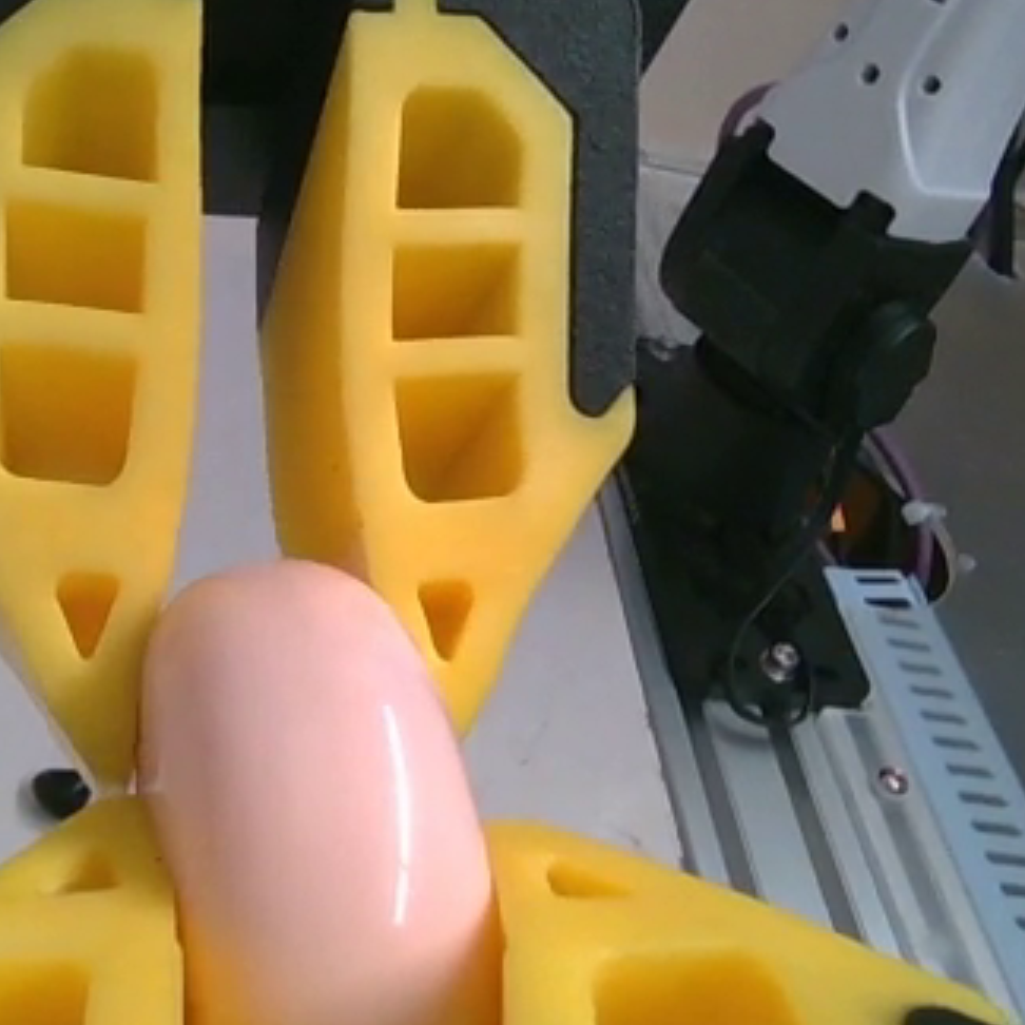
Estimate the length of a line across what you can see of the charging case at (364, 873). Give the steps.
True size ≈ 1.8 cm
Opposite edges: (178, 900), (485, 857)
Apparent size = √((485 - 178)² + (900 - 857)²) = 310 px
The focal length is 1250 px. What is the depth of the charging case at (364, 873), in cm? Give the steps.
Distance from the camera = focal length × true size / apparent size = 1250 × 1.8 / 310 = 7.3 cm
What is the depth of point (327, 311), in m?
0.104
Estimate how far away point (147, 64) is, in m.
0.099
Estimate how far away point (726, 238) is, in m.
0.412
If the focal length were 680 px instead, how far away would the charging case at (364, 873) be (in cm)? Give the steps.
Distance from the camera = focal length × true size / apparent size = 680 × 1.8 / 310 = 3.9 cm
